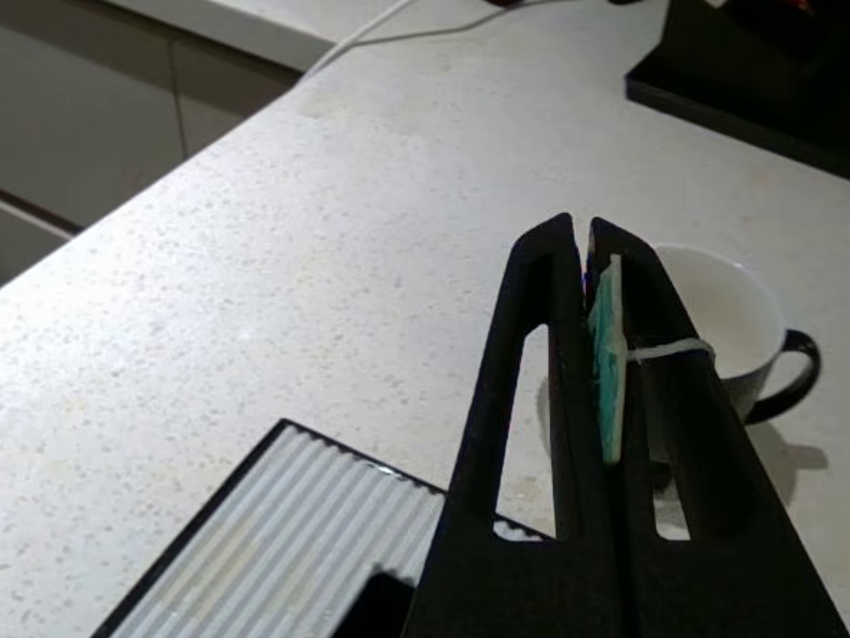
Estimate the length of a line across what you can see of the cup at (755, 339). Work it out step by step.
Real span ≈ 8.7 cm
Endpoints: (714, 255), (790, 408)
Span in pixels = √((790 - 714)² + (408 - 255)²) = 171 px
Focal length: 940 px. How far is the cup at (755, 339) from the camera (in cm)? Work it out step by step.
Depth = focal length × real span / span in pixels = 940 × 8.7 / 171 = 47.8 cm
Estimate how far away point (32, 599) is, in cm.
39.5
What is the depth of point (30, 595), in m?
0.396
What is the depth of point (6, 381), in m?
0.476
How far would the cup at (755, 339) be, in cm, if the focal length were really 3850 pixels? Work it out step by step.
Depth = focal length × real span / span in pixels = 3850 × 8.7 / 171 = 195.9 cm
